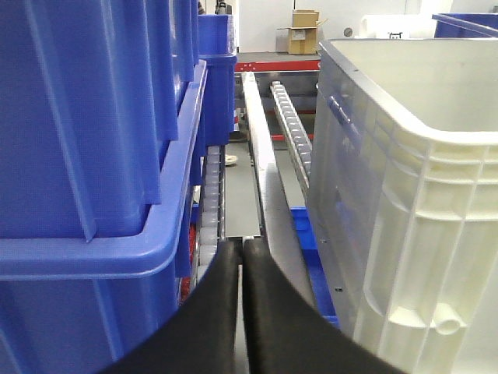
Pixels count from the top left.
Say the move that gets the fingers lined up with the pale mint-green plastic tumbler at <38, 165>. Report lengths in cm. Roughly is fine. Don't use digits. not found
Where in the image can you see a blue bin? <93, 156>
